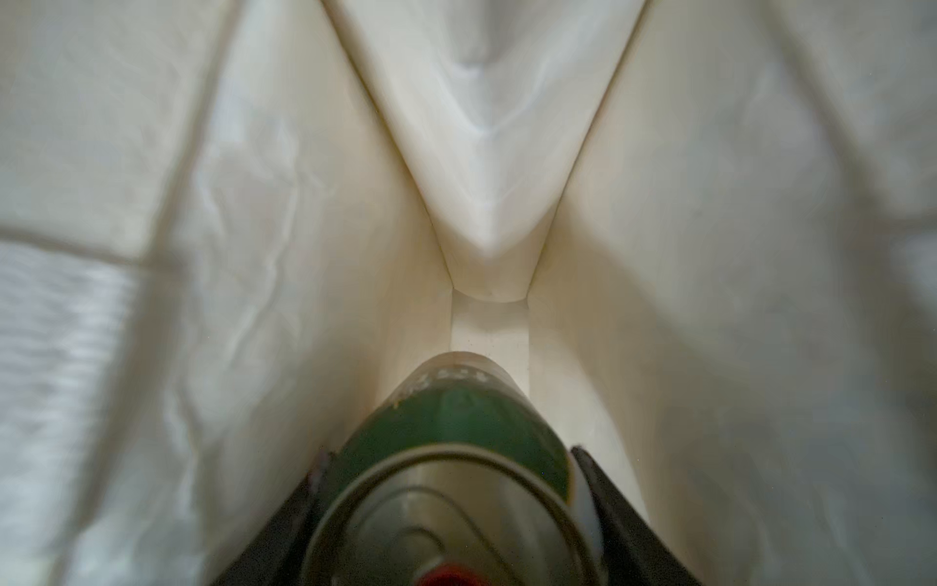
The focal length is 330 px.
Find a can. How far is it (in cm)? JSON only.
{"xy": [457, 467], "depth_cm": 6.5}
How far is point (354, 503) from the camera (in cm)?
6.5
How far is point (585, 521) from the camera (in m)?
0.068
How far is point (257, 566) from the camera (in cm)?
5.9
